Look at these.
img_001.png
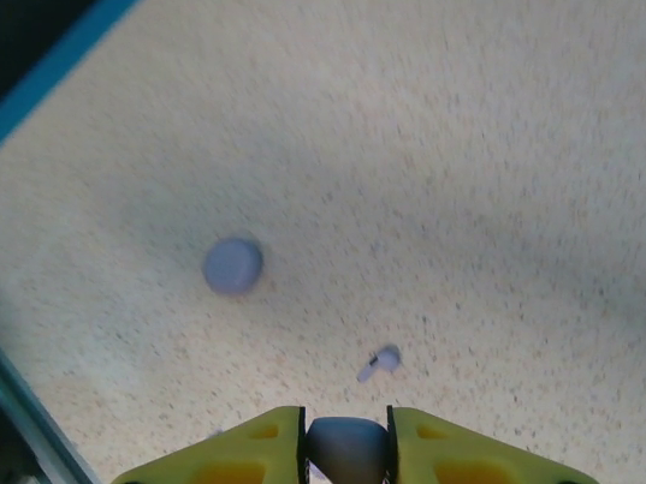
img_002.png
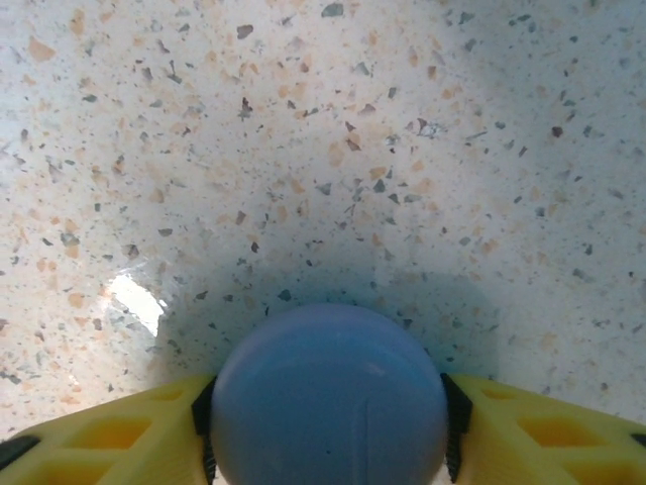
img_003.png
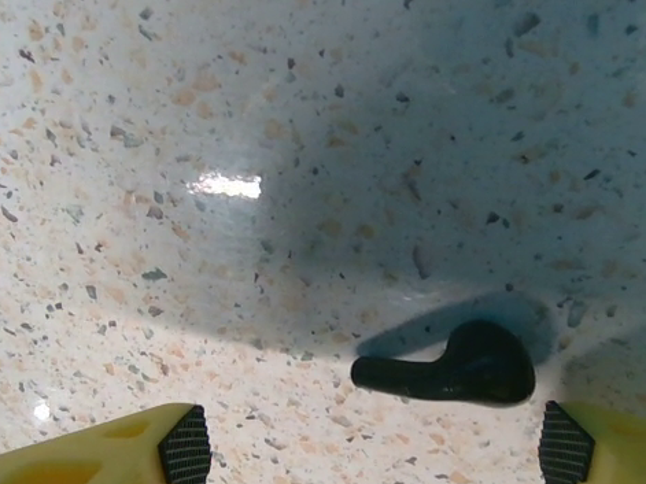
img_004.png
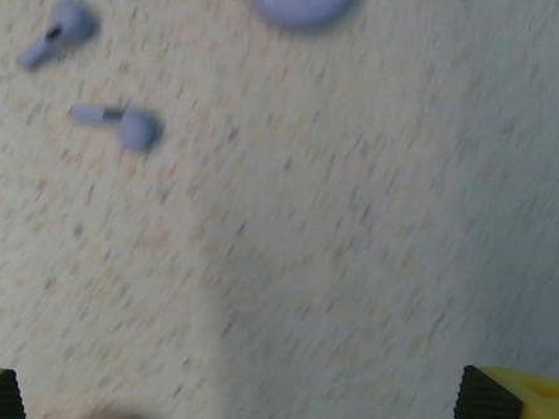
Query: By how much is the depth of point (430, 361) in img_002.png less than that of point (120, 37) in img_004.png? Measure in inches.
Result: 4.5 in
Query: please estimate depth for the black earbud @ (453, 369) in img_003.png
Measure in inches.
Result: 3.4 in
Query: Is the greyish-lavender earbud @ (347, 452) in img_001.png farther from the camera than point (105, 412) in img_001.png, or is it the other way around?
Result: Point (105, 412) in img_001.png
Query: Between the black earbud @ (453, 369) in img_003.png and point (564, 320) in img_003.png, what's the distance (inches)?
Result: 0.8 in
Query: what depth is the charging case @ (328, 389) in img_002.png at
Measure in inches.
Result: 2.8 in
